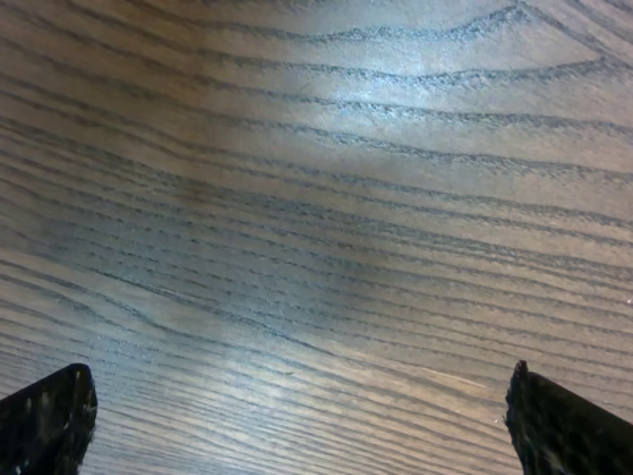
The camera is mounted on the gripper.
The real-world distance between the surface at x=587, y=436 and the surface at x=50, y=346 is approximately 0.156 meters.
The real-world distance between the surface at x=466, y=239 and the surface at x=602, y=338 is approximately 0.078 meters.
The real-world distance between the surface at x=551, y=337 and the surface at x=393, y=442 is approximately 0.077 meters.
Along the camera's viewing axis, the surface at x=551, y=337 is 0.168 meters out.
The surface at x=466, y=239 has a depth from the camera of 0.147 meters.
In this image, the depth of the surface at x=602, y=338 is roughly 0.171 meters.
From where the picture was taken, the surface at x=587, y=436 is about 0.071 meters away.
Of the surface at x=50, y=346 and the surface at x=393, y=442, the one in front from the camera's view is the surface at x=50, y=346.
